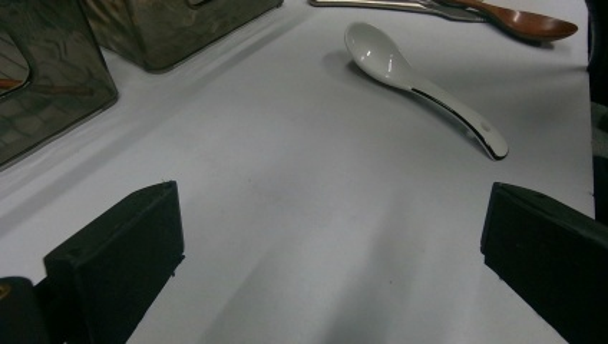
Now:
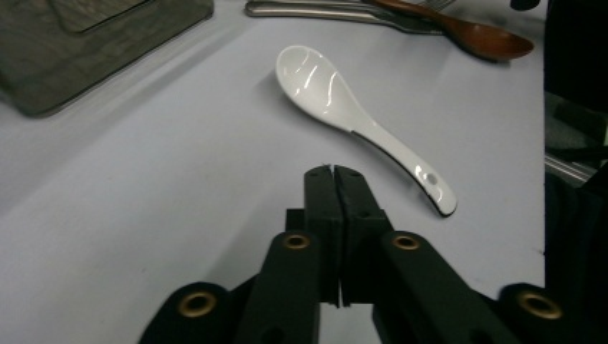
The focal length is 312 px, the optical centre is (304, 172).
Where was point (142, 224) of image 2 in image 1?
[244, 149]
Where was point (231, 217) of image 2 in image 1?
[314, 149]
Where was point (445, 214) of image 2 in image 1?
[498, 156]
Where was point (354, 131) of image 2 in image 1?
[414, 88]
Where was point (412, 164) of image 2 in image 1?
[466, 114]
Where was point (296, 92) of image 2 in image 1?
[361, 59]
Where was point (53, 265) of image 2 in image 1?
[182, 172]
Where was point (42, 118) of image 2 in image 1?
[159, 74]
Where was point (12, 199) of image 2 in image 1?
[146, 127]
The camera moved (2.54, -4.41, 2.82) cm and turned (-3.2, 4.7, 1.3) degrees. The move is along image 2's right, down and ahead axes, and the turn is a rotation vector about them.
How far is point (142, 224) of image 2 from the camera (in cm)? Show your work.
Same point in image 1: (244, 149)
Lens distortion: small
With the camera's turn undone = (244, 149) rotated by (3.2, -4.7, -1.3) degrees = (216, 132)
Parallax in y = 132 - 224 = -92 px
Pixels from centre = 132 - 172 = -40 px
Depth = (focal length * move down - pixels from centre * move ahead) / parallax = (312 * (-4.41) - (-40) * 2.82) / (-92) = (-1375.92 - (-112.8)) / (-92) = -1263.12 / (-92) = 13.7 cm
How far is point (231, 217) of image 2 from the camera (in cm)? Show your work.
Same point in image 1: (314, 149)
Lens distortion: small
With the camera's turn undone = (314, 149) rotated by (3.2, -4.7, -1.3) degrees = (288, 131)
Parallax in y = 131 - 217 = -86 px
Pixels from centre = 131 - 172 = -41 px
Depth = (focal length * move down - pixels from centre * move ahead) / parallax = (312 * (-4.41) - (-41) * 2.82) / (-86) = (-1375.92 - (-115.62)) / (-86) = -1260.3 / (-86) = 14.7 cm
